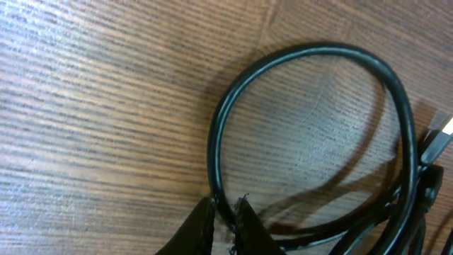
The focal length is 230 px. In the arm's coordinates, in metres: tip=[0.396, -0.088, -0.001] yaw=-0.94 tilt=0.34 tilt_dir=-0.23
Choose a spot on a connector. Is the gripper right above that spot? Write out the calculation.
Connector: pixel (439, 135)
Going straight down, the gripper lands at: (221, 202)
Offset right in the picture ~ 0.118 m
Offset up in the picture ~ 0.024 m
Picture right, in the arm's axes = (cos(yaw), sin(yaw)) = (cos(-0.94), sin(-0.94)) = (0.590, -0.808)
Picture up, in the arm's axes = (-sin(yaw), cos(yaw)) = (0.808, 0.590)
Move = offset right * picture right + offset up * picture up = 0.118 * (0.590, -0.808) + 0.024 * (0.808, 0.590) = (0.089, -0.081) m
Goal = tip + move = (0.396, -0.088) + (0.089, -0.081) = (0.485, -0.169) m
Length of the move = sqrt(0.089**2 + (-0.081)**2) = 0.120 m
Lined up (within 0.02 m)? 0.120 >= 0.02, so no
